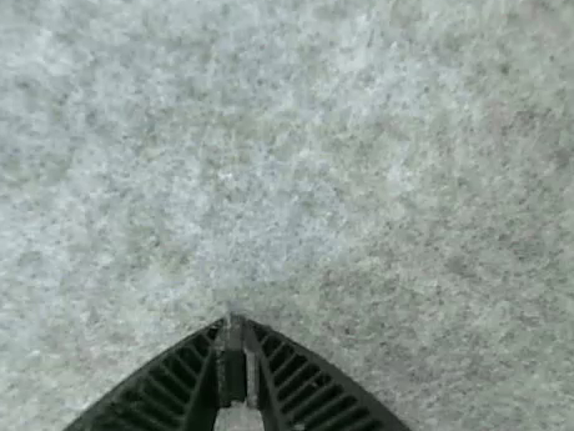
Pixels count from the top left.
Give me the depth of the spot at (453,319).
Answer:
12.2 centimetres
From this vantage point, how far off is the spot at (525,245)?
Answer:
12.1 centimetres
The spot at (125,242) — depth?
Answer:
11.3 centimetres
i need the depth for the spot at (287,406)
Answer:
9.5 centimetres
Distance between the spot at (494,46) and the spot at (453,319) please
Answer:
5.6 centimetres
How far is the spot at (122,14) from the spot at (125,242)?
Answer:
4.3 centimetres
